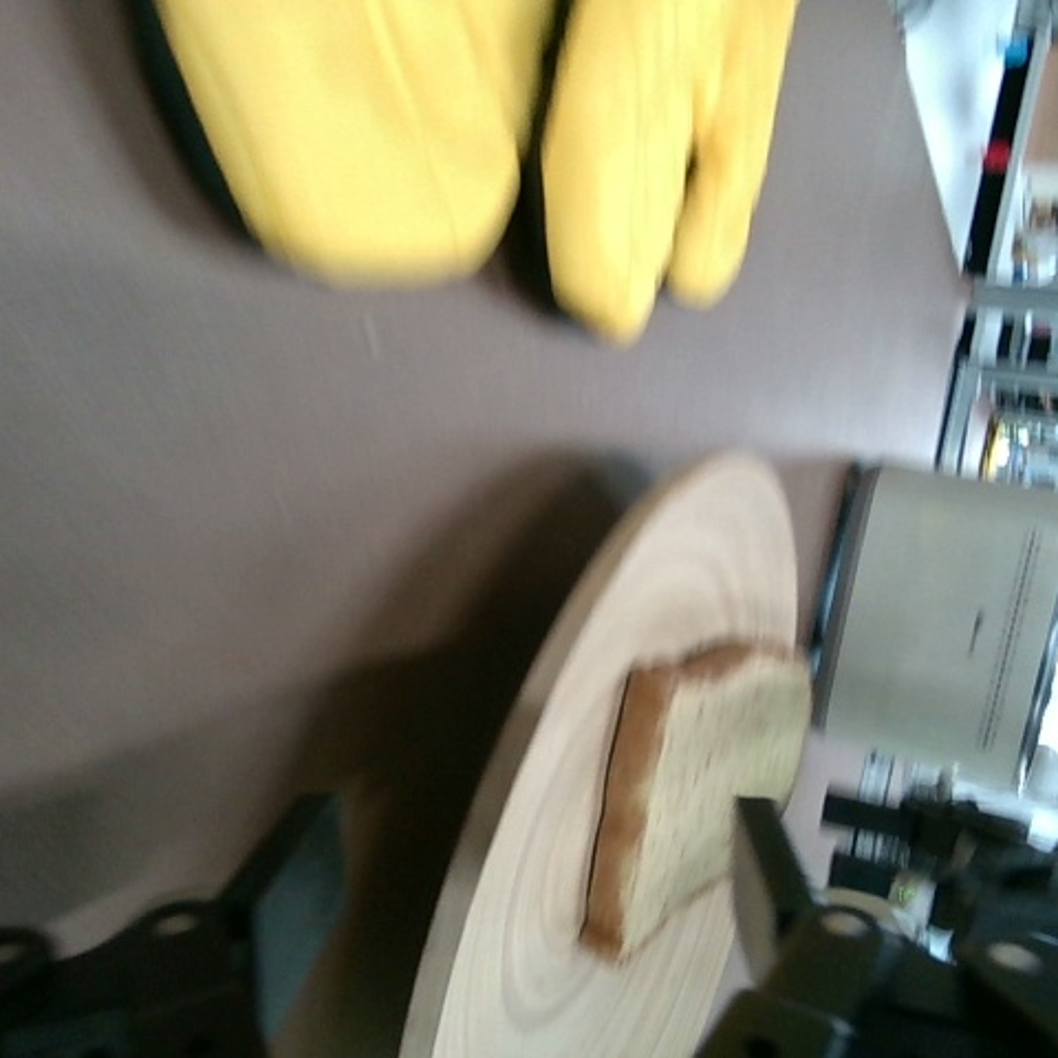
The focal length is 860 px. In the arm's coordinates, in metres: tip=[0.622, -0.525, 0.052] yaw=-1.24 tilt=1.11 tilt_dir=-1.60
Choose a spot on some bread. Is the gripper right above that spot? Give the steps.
Bread: pixel (693, 781)
Going straight down, the gripper lands at: (304, 770)
Error right in the picture ~ 0.107 m
Error up in the picture ~ -0.061 m
Picture right, in the arm's axes = (cos(yaw), sin(yaw)) = (cos(-1.24), sin(-1.24)) = (0.325, -0.946)
Picture up, in the arm's axes = (-sin(yaw), cos(yaw)) = (0.946, 0.325)
Move = error right * picture right + error up * picture up = 0.107 * (0.325, -0.946) + (-0.061) * (0.946, 0.325) = (-0.023, -0.121) m
Goal = tip + move = (0.622, -0.525) + (-0.023, -0.121) = (0.599, -0.646) m
Distance to move = sqrt((-0.023)**2 + (-0.121)**2) = 0.123 m
Lined up (within 0.02 m)? 0.123 >= 0.02, so no
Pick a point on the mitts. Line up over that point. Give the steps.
Mitts: pixel (474, 133)
Going straight down, the gripper lands at: (304, 770)
Error right in the picture ~ 0.051 m
Error up in the picture ~ 0.130 m
Picture right, in the arm's axes = (cos(yaw), sin(yaw)) = (cos(-1.24), sin(-1.24)) = (0.325, -0.946)
Picture up, in the arm's axes = (-sin(yaw), cos(yaw)) = (0.946, 0.325)
Move = error right * picture right + error up * picture up = 0.051 * (0.325, -0.946) + 0.130 * (0.946, 0.325) = (0.140, -0.006) m
Goal = tip + move = (0.622, -0.525) + (0.140, -0.006) = (0.762, -0.531) m
Distance to move = sqrt(0.140**2 + (-0.006)**2) = 0.140 m
Lined up before moving (within 0.02 m)? 0.140 >= 0.02, so no
